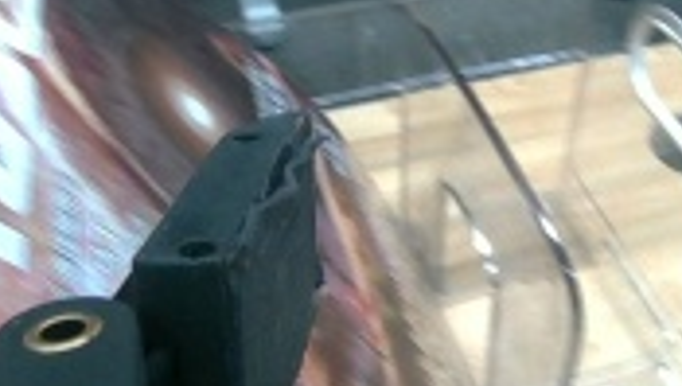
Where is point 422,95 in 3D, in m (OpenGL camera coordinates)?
(0.030, 0.036, -0.307)

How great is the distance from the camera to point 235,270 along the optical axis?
0.240 feet

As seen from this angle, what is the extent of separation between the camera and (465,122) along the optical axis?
27.2 centimetres

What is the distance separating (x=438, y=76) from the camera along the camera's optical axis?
0.951 feet

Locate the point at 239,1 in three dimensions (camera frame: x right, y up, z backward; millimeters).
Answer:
(-198, 381, -1694)

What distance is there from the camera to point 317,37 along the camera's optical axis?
30.0 centimetres

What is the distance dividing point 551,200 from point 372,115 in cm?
10.5

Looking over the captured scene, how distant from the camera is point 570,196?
0.40m

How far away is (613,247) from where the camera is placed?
1.233ft

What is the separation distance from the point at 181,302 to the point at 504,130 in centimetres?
37.9

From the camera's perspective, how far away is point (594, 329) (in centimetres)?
34.6

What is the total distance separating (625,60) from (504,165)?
0.338 ft

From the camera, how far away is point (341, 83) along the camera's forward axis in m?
0.31

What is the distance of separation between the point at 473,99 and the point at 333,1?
1.47 metres

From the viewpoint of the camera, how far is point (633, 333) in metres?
0.34

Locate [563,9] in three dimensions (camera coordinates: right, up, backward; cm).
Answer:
(8.5, 7.0, -31.4)
